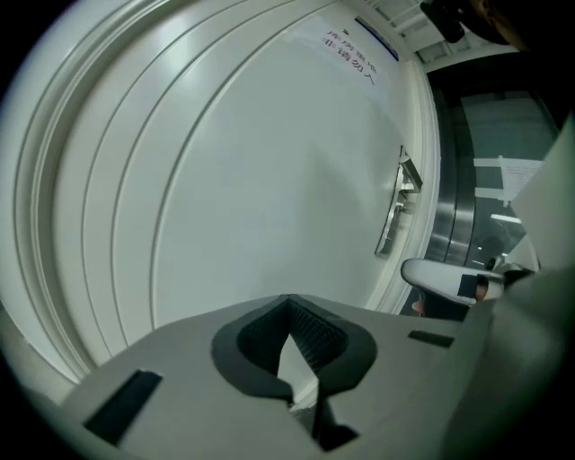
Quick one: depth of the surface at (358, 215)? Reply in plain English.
From the viewpoint of this photo, the surface at (358, 215) is 10.4 in away.
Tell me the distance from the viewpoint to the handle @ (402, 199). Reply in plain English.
The image puts the handle @ (402, 199) at a depth of 12.1 in.
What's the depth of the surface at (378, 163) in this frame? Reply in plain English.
Relative to the camera, the surface at (378, 163) sits at a depth of 10.5 in.
